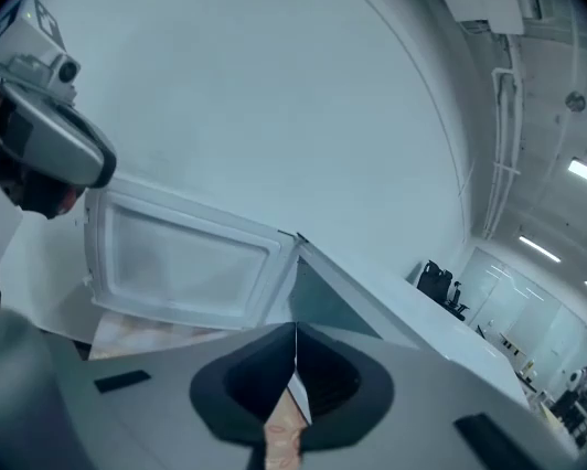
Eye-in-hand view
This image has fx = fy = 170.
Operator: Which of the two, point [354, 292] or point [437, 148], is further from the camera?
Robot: It's point [437, 148].
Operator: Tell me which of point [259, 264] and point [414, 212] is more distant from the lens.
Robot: Point [414, 212] is farther.
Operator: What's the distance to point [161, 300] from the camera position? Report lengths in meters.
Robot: Looks like 0.240 meters.
